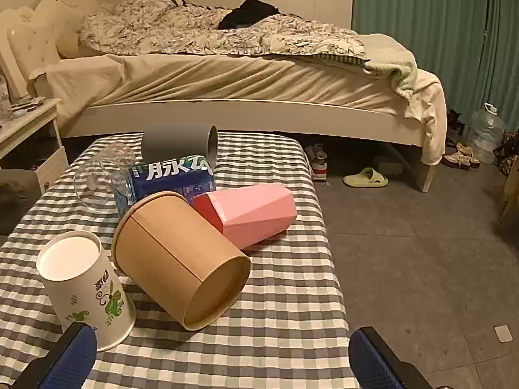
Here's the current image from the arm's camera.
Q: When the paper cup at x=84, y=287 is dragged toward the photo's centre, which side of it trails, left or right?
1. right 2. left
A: 2
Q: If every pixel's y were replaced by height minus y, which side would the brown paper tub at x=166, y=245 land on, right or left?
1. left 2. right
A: 1
